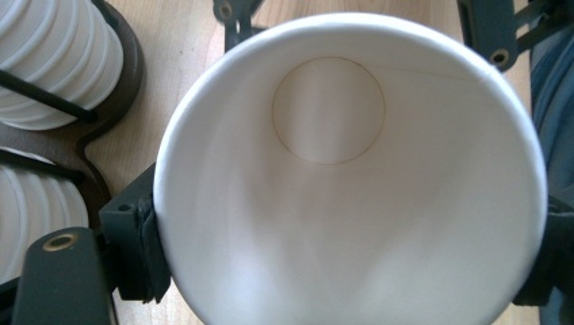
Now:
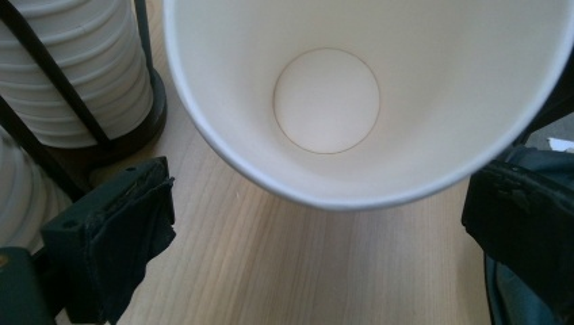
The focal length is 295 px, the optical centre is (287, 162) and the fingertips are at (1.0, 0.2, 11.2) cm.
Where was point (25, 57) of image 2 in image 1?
out of view
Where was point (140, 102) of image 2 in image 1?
[109, 60]
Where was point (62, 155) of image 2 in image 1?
[49, 136]
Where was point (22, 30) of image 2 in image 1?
out of view
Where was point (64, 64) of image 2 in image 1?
out of view
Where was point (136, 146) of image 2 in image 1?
[121, 109]
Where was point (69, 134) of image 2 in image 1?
[44, 116]
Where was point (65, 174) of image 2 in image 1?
[57, 165]
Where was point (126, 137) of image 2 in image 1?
[107, 101]
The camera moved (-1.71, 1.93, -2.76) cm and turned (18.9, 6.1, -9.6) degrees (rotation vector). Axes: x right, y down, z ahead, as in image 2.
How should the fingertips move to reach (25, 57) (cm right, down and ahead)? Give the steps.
Match in image 1: out of view, so can't triangulate
Estimated depth ~ 12.5 cm
Right of the camera = (x - centre x) * depth / focal length = (25 - 287) * 12.5 / 295 = -11.1 cm
Down from the camera = (y - centre y) * depth / focal length = (57 - 162) * 12.5 / 295 = -4.4 cm
From the fingertips = (right, down, depth) - fingertips = (-11.1, -4.4, 12.5) - (1.0, 0.2, 11.2) = (-12.1, -4.6, 1.3) cm
Is that point where the fingertips would close? no
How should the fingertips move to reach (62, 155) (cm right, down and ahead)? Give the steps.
Match in image 1: (49, 136)
Lens distortion: small
Corrected for the turn = (49, 136) rotated by (-18.9, -6.1, 9.6) degrees = (-8, 190)
Shift in x = -8 - 62 = -70 px
Pixels from centre = -8 - 287 = -295 px
Depth = (focal length * move right - pixels from centre * move ahead) / shift = (295 * (-1.71) - (-295) * (-2.76)) / (-70) = (-504.45 - 814.2) / (-70) = -1318.65 / (-70) = 18.8 cm
Right of the camera = (x - centre x) * depth / focal length = (62 - 287) * 18.8 / 295 = -14.3 cm
Down from the camera = (y - centre y) * depth / focal length = (155 - 162) * 18.8 / 295 = -0.4 cm
From the fingertips = (right, down, depth) - fingertips = (-14.3, -0.4, 18.8) - (1.0, 0.2, 11.2) = (-15.3, -0.6, 7.6) cm
Is that point where the fingertips would close? no
